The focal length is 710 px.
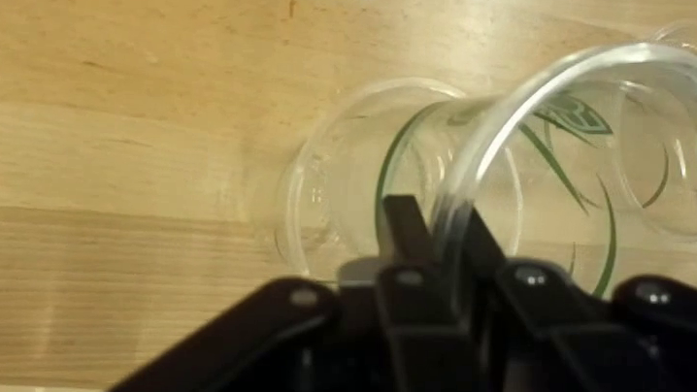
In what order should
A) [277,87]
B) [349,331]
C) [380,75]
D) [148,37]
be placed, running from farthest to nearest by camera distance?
[380,75] > [277,87] > [148,37] > [349,331]

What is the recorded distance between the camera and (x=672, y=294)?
0.122 m

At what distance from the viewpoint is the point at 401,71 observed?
37.0 centimetres

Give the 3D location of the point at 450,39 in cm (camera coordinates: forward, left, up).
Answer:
(38.3, -5.4, 8.3)

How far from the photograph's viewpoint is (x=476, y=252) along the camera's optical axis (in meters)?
0.144

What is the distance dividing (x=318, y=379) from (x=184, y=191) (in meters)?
0.216

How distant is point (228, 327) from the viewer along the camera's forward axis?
0.357ft

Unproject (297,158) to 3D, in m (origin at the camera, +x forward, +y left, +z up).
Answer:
(0.341, 0.025, 0.018)

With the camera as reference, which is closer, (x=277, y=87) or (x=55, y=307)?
(x=55, y=307)

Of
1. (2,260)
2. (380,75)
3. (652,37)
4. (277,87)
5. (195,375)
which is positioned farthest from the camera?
(652,37)

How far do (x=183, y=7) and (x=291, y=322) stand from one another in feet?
0.791

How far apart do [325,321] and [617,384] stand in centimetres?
4.5

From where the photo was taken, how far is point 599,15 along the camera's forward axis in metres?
0.431

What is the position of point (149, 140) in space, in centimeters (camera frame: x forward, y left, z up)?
(31.3, 8.8, 2.5)

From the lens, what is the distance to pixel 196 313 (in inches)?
12.80

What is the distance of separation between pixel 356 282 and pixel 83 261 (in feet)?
0.669

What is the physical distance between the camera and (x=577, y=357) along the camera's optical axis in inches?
3.87

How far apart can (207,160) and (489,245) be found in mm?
205

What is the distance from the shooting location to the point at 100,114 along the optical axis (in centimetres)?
30.3

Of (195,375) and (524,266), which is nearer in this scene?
(195,375)

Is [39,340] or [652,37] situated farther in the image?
[652,37]

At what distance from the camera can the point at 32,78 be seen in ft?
0.953

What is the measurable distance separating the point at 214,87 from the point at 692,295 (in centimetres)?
24.5
